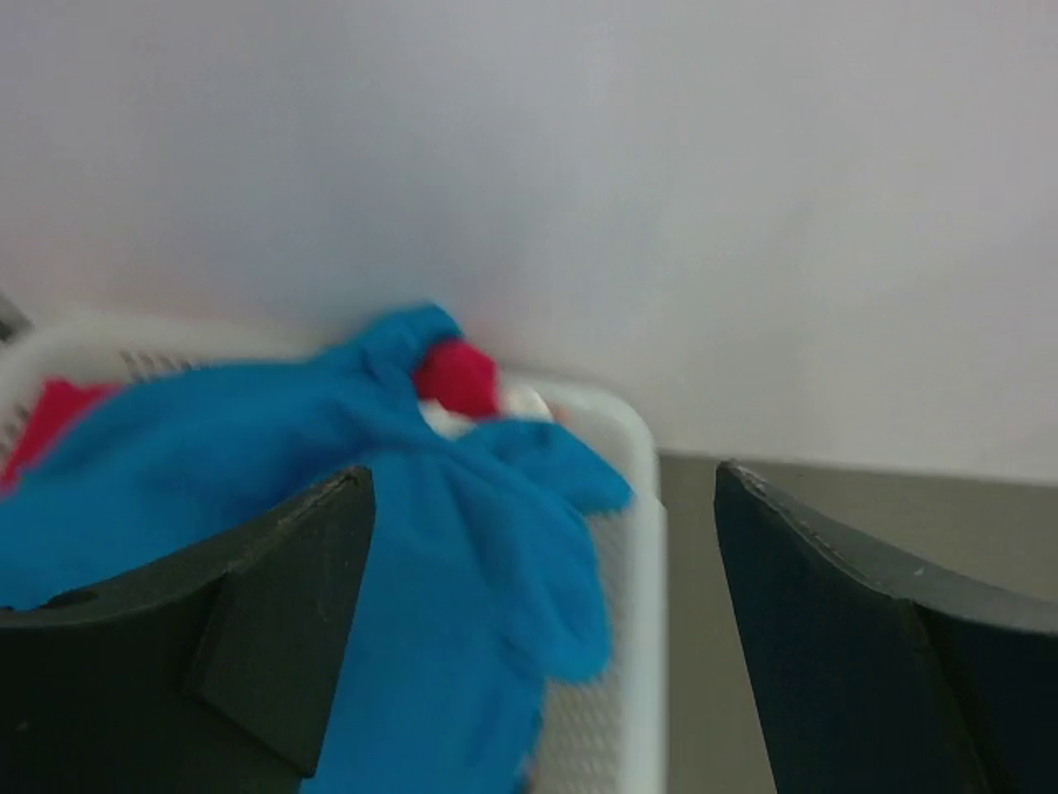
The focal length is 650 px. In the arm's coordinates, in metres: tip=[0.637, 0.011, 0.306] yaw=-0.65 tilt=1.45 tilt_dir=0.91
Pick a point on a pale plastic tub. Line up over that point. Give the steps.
Pale plastic tub: at (604, 728)
Spot straight below the gripper: (511, 600)
Gap right in the image ~ 0.050 m
Gap up in the image ~ -0.032 m
Image right, in the arm's axes = (cos(yaw), sin(yaw)) = (cos(-0.65), sin(-0.65)) = (0.796, -0.605)
Image up, in the arm's axes = (-sin(yaw), cos(yaw)) = (0.605, 0.796)
Move = gap right * image right + gap up * image up = 0.050 * (0.796, -0.605) + (-0.032) * (0.605, 0.796) = (0.020, -0.056) m
New position = tip + move = (0.637, 0.011) + (0.020, -0.056) = (0.657, -0.045) m
Distance to move = sqrt(0.020**2 + (-0.056)**2) = 0.059 m
Lined up to begin with (within 0.02 m)? 0.059 >= 0.02, so no
